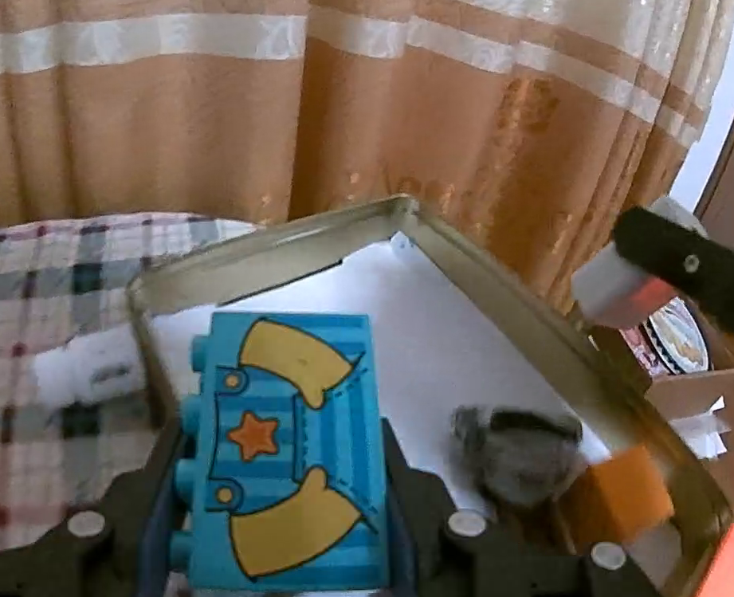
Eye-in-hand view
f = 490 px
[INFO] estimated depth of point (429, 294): 313 mm.
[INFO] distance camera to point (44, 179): 327 mm.
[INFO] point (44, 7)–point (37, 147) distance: 116 mm.
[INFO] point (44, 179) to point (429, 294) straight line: 316 mm.
